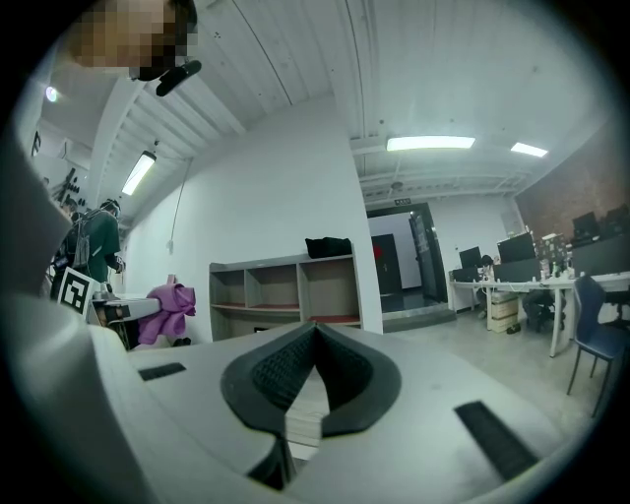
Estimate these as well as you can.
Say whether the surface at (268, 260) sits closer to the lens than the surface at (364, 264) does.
no

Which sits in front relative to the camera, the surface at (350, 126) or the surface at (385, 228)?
the surface at (350, 126)

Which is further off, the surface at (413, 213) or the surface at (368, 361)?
the surface at (413, 213)

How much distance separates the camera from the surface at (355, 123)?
1.46 metres

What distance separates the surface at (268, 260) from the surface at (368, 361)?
0.86 metres

